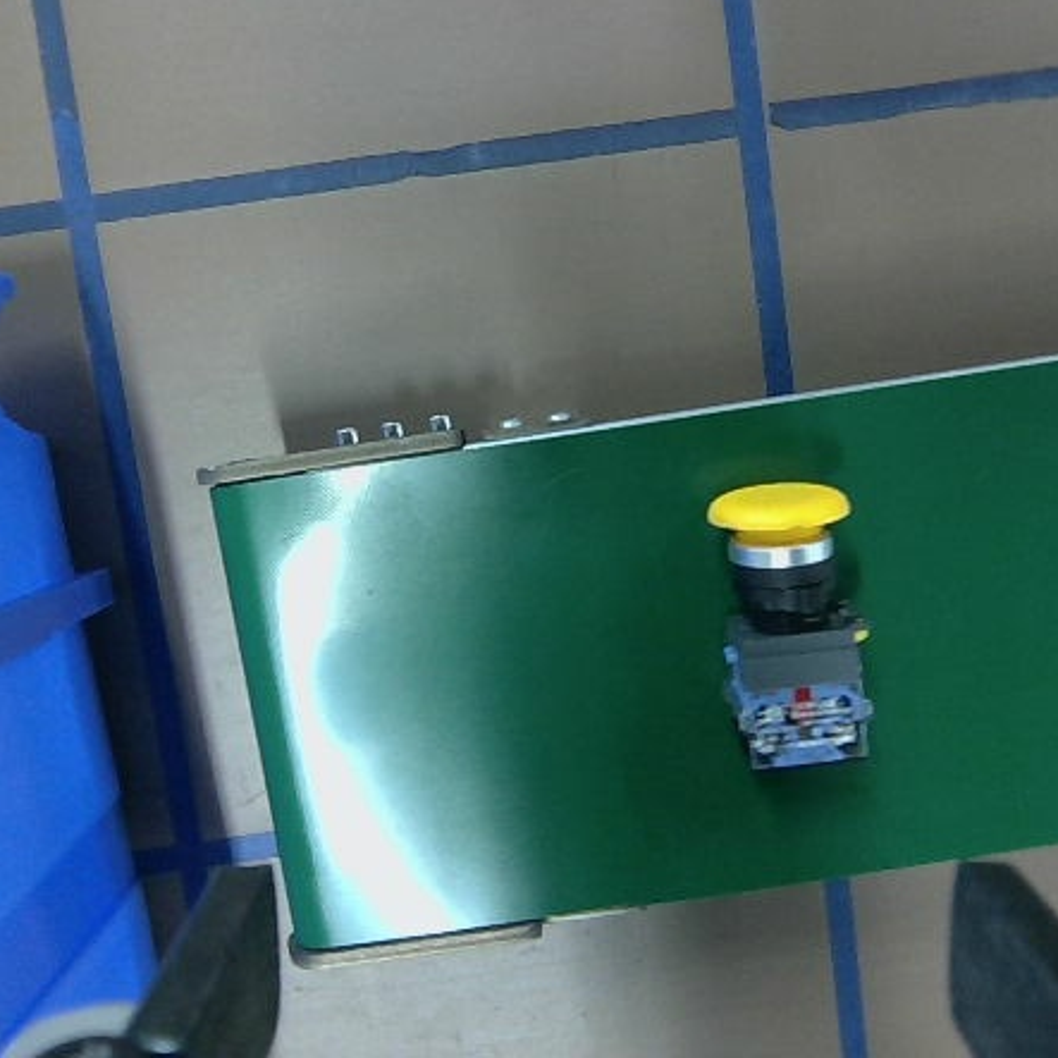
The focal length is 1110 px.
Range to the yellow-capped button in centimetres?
32
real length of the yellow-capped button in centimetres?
4
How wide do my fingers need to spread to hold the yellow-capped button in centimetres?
2
